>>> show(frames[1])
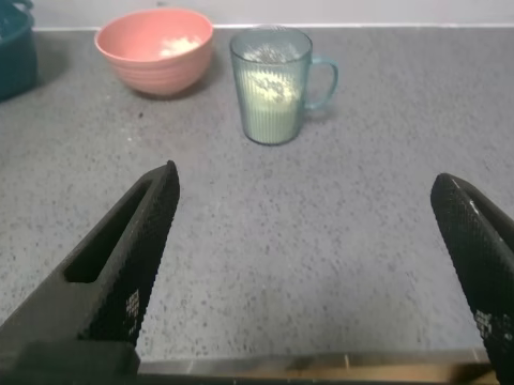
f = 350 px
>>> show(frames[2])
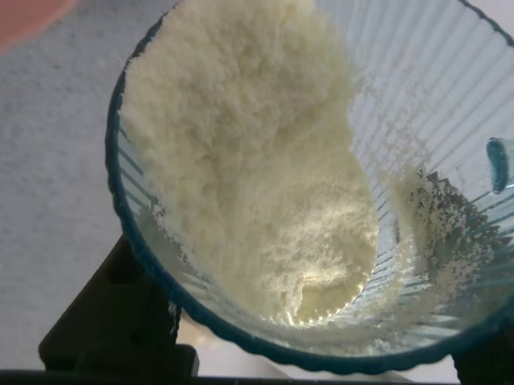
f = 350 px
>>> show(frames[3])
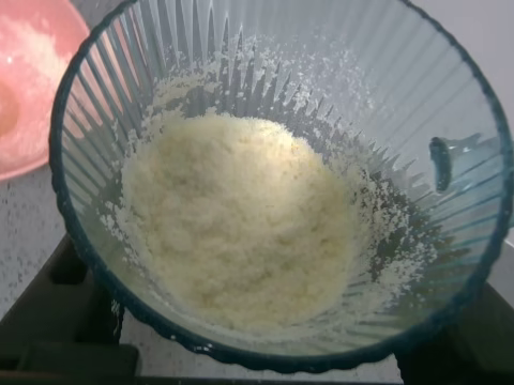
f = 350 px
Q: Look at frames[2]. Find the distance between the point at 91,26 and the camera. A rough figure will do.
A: Approximately 9 inches.
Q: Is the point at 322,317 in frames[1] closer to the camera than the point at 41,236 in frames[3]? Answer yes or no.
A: No.
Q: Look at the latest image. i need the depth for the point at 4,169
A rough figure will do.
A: Approximately 8 inches.
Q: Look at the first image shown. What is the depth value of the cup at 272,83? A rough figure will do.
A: Approximately 14 inches.
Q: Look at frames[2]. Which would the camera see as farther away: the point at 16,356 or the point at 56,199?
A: The point at 16,356.
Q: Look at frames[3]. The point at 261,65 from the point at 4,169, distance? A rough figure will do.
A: Approximately 7 inches.
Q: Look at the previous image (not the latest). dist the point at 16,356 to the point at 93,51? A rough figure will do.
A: Approximately 14 inches.
